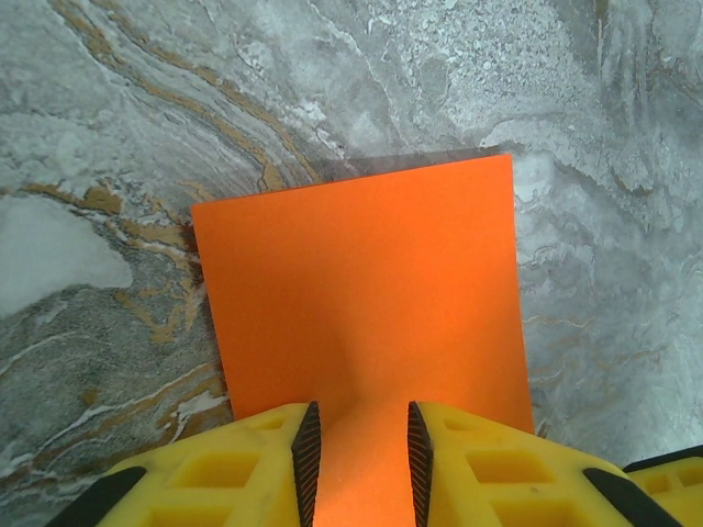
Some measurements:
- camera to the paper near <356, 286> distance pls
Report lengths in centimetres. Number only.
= 10.0
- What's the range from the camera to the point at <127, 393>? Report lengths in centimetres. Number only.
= 7.5
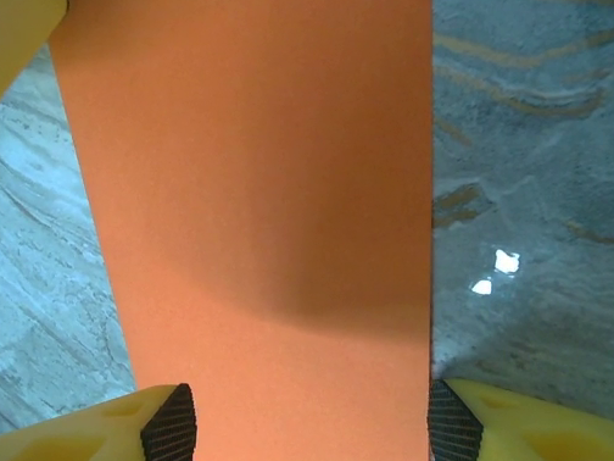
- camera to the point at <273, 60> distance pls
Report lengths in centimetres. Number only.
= 8.3
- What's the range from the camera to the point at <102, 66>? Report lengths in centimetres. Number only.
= 10.8
